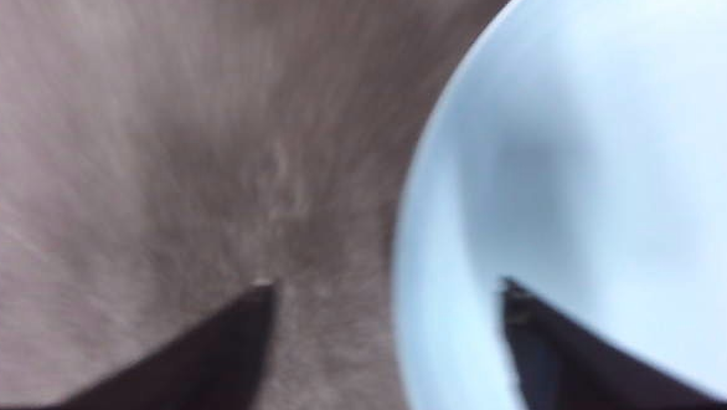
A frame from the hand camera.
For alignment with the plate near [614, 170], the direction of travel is right.
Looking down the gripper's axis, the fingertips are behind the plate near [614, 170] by two inches.
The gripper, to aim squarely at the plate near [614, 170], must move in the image up.
